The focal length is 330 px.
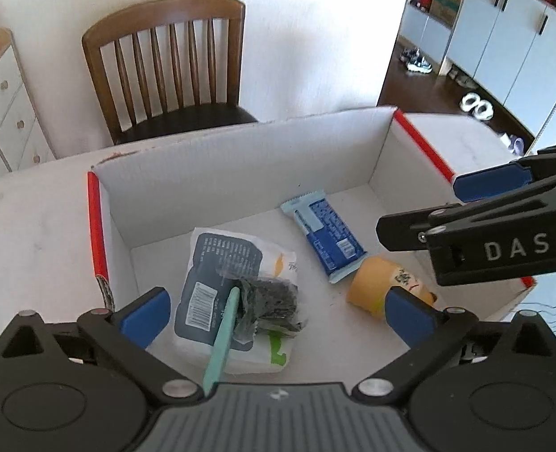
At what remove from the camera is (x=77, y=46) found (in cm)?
73.8

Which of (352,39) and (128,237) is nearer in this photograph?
(128,237)

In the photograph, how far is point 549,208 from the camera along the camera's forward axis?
7.1 cm

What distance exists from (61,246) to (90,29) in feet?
2.08

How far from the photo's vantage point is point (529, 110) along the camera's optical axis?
158.2 cm

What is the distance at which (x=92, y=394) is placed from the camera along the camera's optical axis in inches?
2.07

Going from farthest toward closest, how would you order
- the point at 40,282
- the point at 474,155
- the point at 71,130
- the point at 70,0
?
the point at 71,130 → the point at 70,0 → the point at 474,155 → the point at 40,282

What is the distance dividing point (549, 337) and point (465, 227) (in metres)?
0.04

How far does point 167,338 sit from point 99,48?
76.3cm

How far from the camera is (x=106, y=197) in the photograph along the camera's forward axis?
0.751 ft

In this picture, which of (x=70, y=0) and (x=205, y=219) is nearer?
(x=205, y=219)

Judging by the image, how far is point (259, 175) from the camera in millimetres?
298

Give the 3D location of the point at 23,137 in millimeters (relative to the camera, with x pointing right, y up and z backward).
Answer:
(-725, 241, -723)

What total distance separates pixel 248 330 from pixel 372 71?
1.22 m

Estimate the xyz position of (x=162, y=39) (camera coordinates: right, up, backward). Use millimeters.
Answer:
(-327, 523, -798)

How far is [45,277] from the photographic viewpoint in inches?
10.78

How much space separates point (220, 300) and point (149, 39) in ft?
2.78

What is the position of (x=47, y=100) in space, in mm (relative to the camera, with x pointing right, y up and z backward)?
(-735, 389, -822)

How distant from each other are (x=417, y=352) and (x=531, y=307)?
13.77 inches

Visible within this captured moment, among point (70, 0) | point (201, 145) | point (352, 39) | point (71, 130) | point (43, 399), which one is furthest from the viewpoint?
point (352, 39)

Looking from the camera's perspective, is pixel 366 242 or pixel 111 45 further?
pixel 111 45

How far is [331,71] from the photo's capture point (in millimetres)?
1116

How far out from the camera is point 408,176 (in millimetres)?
305
